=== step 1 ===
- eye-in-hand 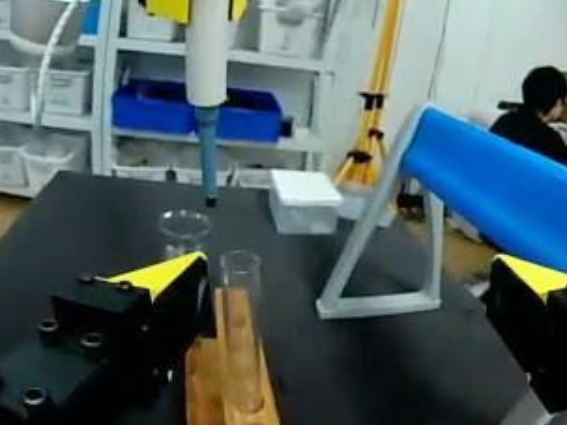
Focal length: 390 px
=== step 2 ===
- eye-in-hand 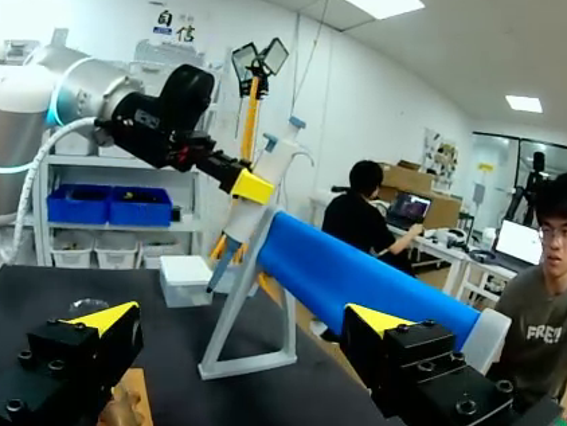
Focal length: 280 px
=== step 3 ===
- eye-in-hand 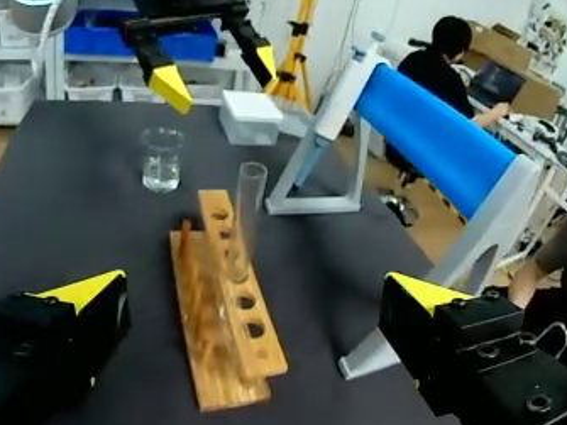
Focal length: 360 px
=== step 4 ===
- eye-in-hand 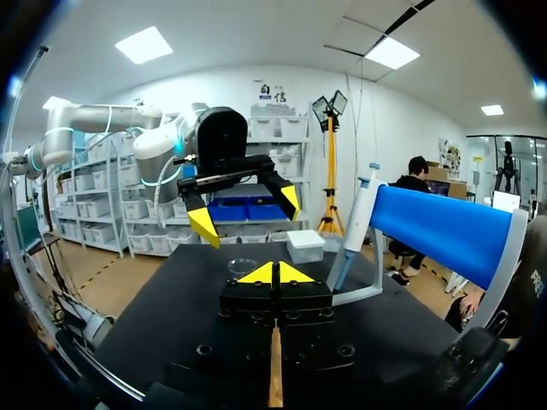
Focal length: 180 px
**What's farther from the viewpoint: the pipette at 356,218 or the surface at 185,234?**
The surface at 185,234

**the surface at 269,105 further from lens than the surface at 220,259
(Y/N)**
Y

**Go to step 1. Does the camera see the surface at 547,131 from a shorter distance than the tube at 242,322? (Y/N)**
N

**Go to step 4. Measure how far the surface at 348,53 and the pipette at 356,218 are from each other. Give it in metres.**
2.52m

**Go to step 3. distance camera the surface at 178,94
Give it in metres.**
0.26m

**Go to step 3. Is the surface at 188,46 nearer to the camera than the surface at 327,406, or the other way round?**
The surface at 327,406

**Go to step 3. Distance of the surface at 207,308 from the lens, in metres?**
0.37m

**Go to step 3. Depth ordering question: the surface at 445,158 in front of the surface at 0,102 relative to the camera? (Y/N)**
Y

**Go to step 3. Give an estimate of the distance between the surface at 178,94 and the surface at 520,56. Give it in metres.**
3.97m

